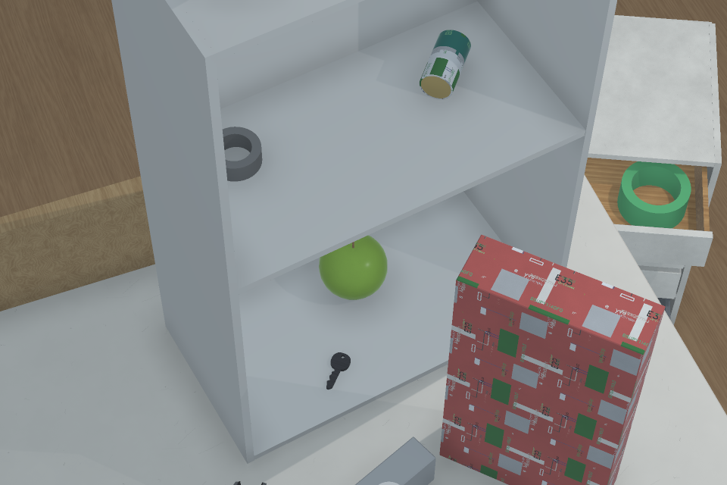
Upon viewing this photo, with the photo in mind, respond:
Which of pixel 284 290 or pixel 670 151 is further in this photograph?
pixel 670 151

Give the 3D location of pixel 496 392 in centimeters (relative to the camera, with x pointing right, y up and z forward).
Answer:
(12.5, -14.0, 153.7)

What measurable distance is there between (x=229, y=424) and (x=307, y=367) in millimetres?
111

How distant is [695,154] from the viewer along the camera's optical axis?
2.510 m

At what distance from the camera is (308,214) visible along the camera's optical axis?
1.475m

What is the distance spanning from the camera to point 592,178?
2591 millimetres

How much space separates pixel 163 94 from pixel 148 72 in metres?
0.027

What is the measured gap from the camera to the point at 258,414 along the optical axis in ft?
5.580

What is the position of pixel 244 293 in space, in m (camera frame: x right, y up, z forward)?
(-0.130, -0.056, 1.789)

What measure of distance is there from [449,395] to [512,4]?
0.380 m

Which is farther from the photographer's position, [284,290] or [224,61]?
[284,290]

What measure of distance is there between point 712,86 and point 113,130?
1.155 m

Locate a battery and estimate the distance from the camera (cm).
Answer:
[445, 64], 153.8 cm

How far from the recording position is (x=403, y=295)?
5.870 ft

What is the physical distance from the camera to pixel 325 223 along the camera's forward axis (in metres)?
1.469

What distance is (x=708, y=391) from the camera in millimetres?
1730

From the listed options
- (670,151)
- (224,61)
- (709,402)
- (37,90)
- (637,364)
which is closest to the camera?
(637,364)

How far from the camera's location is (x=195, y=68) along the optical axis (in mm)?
1213
